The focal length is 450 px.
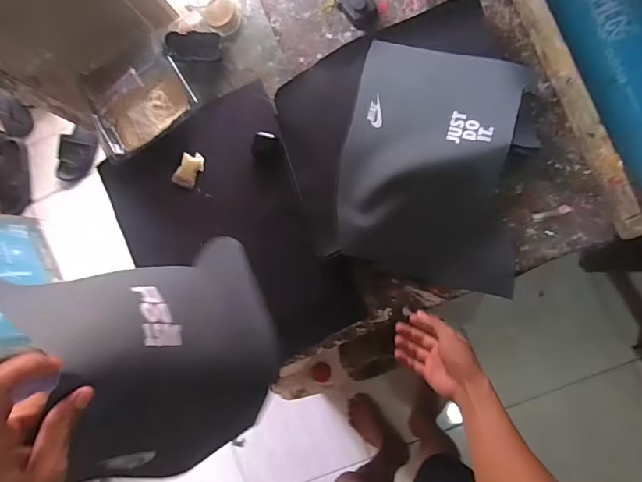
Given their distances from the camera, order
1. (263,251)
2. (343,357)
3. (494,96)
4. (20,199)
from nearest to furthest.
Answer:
(494,96)
(263,251)
(343,357)
(20,199)

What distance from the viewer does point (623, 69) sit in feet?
2.234

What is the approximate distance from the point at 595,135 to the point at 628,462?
0.849 meters

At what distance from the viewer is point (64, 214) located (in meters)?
1.521

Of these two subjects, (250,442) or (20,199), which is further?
(20,199)

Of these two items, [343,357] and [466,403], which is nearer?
[466,403]

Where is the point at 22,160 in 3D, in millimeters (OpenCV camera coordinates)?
(-991, -267, 1569)

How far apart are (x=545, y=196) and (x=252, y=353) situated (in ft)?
1.677

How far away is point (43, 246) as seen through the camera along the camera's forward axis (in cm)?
147.3

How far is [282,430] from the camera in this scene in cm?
130.5

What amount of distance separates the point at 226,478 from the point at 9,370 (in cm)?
120.5

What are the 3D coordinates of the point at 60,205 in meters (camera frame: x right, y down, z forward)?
(-0.839, -0.113, 1.510)

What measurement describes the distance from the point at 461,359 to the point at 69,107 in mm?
952

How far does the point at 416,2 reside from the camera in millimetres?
760

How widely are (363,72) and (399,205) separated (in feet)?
0.728

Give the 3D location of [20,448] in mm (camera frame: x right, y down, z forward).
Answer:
(-192, 134, 296)

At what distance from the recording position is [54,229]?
1.512 meters

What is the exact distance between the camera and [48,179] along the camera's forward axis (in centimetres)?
149.5

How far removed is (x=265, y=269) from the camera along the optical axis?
2.577 feet

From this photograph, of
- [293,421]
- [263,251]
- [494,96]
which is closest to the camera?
[494,96]

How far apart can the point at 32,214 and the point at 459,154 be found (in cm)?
138.7

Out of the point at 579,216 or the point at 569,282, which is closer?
the point at 579,216

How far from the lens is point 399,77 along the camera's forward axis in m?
0.723
